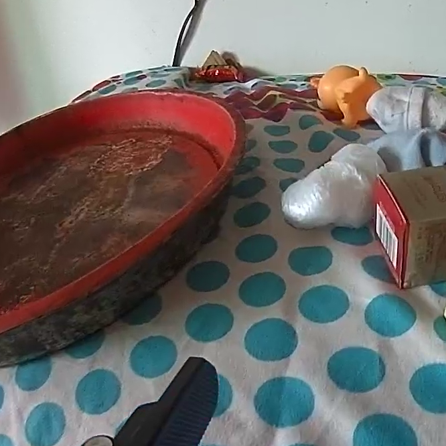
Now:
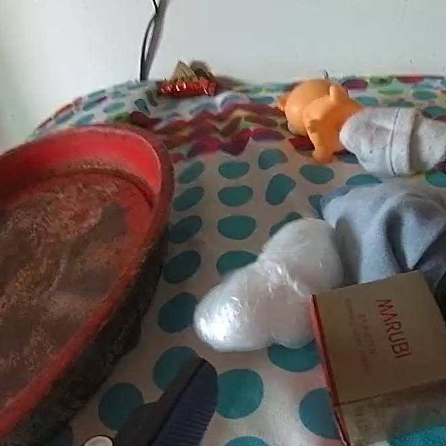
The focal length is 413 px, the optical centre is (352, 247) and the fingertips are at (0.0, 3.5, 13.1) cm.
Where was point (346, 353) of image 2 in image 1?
[406, 197]
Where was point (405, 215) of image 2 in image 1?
[431, 138]
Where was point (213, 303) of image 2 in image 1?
[297, 188]
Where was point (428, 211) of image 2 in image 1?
out of view
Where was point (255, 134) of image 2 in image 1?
[291, 106]
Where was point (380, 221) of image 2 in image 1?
[415, 140]
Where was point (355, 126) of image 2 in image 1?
[380, 97]
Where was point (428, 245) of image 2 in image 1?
out of view
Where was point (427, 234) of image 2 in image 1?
out of view
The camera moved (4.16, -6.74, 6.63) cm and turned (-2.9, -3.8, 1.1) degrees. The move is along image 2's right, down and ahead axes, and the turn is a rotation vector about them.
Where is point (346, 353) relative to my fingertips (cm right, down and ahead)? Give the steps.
Match in image 1: (406, 197)
Lens distortion: small
With the camera's turn undone = (406, 197) rotated by (2.9, 3.8, -1.1) degrees = (433, 174)
Parallax in y = 174 - 353 = -179 px
Pixels from centre = 174 - 247 = -73 px
Depth = (focal length × move down - pixels from centre × move ahead) / parallax = (413 × (-6.74) - (-73) × 6.63) / (-179) = (-2783.62 - (-483.99)) / (-179) = -2299.63 / (-179) = 12.8 cm
Right of the camera = (x - centre x) × depth / focal length = (346 - 352) × 12.8 / 413 = -0.2 cm
Down from the camera = (y - centre y) × depth / focal length = (353 - 247) × 12.8 / 413 = 3.3 cm
From the fingertips = (right, down, depth) - fingertips = (-0.2, 3.3, 12.8) - (0.0, 3.5, 13.1) = (-0.2, -0.2, -0.3) cm
If I closed now, would that point be between the fingertips? yes
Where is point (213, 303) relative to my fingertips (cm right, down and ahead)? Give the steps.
Match in image 1: (297, 188)
Lens distortion: small
With the camera's turn undone = (297, 188) rotated by (2.9, 3.8, -1.1) degrees = (323, 168)
Parallax in y = 168 - 303 = -135 px
Pixels from centre = 168 - 247 = -79 px
Depth = (focal length × move down - pixels from centre × move ahead) / parallax = (413 × (-6.74) - (-79) × 6.63) / (-135) = (-2783.62 - (-523.77)) / (-135) = -2259.85 / (-135) = 16.7 cm
Right of the camera ≈ -5.9 cm
Down from the camera ≈ 2.4 cm
From the fingertips = (right, down, depth) - fingertips = (-5.9, 2.4, 16.7) - (0.0, 3.5, 13.1) = (-5.9, -1.1, 3.6) cm
If I closed now, would that point be between the fingertips? no
